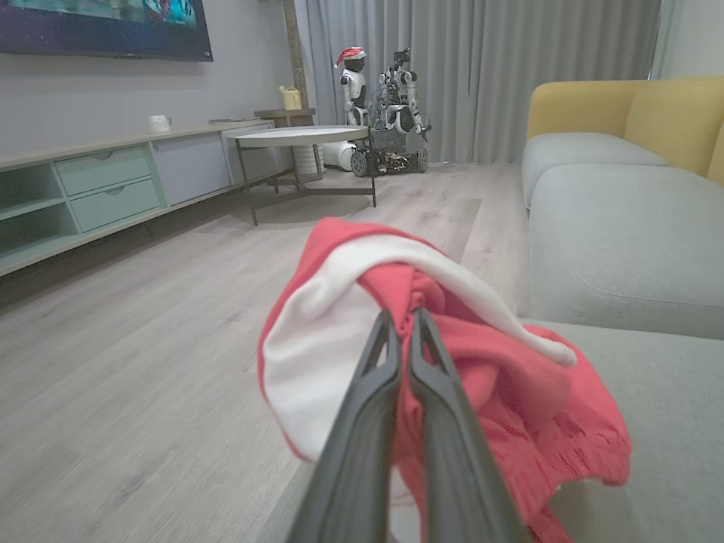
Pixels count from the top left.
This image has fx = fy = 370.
(1) Which lies at a shorter distance from the camera: point <136, 35> or the pale wooden floor seen at <108, 362>?
(1) point <136, 35>
(2) the pale wooden floor seen at <108, 362>
Solution: 2
(2) Straight-line distance, the round table seen at <299, 138> to the pale wooden floor seen at <108, 362>?
(1) 0.7 meters
(2) 1.3 meters
(3) 2.7 meters
Solution: 2
(3) Calculate the distance from point <118, 233> to point <271, 48>.
(1) 2.0 meters
(2) 0.9 meters
Solution: 1
